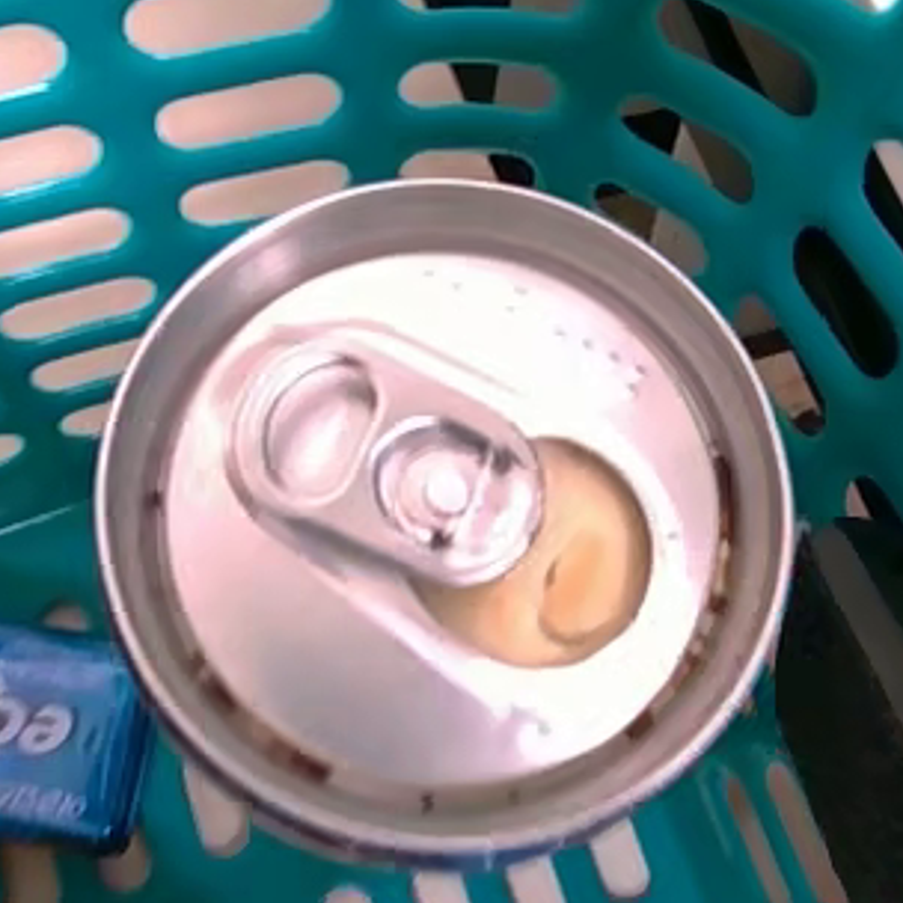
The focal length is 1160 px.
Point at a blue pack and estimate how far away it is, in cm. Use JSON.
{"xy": [37, 758], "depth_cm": 20.7}
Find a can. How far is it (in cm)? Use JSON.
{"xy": [447, 497], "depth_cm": 9.6}
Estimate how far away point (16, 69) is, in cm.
14.6
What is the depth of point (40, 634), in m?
0.217
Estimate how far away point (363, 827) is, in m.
0.089
